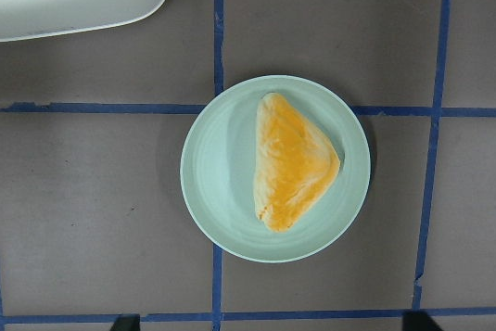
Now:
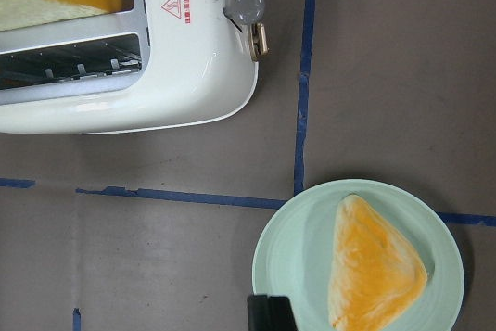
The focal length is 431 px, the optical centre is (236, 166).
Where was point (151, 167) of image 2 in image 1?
[63, 78]
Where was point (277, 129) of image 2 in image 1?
[195, 32]
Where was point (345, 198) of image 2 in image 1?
[264, 96]
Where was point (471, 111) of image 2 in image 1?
[370, 10]
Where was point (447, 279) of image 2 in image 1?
[356, 164]
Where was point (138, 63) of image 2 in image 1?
out of view
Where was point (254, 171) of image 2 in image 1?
[174, 77]
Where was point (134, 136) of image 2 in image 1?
[41, 45]
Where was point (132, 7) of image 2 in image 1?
out of view
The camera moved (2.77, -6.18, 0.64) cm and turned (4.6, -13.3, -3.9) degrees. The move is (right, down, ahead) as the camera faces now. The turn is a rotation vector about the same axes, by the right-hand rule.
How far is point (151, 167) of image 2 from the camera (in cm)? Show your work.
Match in image 1: (63, 78)
Lens distortion: small
Without the rotation = (63, 78) rotated by (-4.6, 13.3, 3.9) degrees = (177, 110)
Disparity in y = 110 - 167 = -57 px
Pixels from centre = 110 - 166 = -56 px
Depth = (focal length * move down - pixels from centre * move ahead) / disparity = (431 * (-6.18) - (-56) * 0.64) / (-57) = (-2663.58 - (-35.84)) / (-57) = -2627.74 / (-57) = 46.1 cm
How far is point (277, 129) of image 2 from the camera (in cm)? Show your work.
Match in image 1: (195, 32)
Lens distortion: small
Without the rotation = (195, 32) rotated by (-4.6, 13.3, 3.9) degrees = (303, 69)
Disparity in y = 69 - 129 = -60 px
Pixels from centre = 69 - 166 = -97 px
Depth = (focal length * move down - pixels from centre * move ahead) / disparity = (431 * (-6.18) - (-97) * 0.64) / (-60) = (-2663.58 - (-62.08)) / (-60) = -2601.5 / (-60) = 43.4 cm
